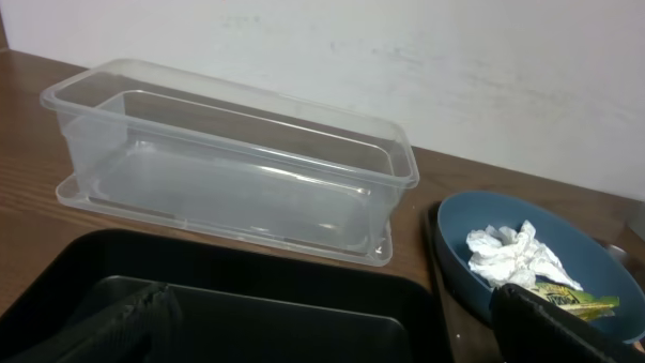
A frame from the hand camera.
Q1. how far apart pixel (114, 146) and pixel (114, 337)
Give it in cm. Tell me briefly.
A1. They're about 27.3 centimetres apart.

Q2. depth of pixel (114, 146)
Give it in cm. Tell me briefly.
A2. The camera is 30.3 centimetres from pixel (114, 146).

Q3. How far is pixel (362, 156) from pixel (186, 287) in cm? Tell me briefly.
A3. roughly 23.3 centimetres

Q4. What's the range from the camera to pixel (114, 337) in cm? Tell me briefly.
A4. Estimated at 7.4 centimetres.

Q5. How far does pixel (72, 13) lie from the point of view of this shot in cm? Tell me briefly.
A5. Close to 54.5 centimetres.

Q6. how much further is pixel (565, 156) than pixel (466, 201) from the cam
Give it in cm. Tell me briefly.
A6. 21.4 centimetres.

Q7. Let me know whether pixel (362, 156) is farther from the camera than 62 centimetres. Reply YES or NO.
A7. NO

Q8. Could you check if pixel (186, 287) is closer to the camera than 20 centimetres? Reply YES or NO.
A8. NO

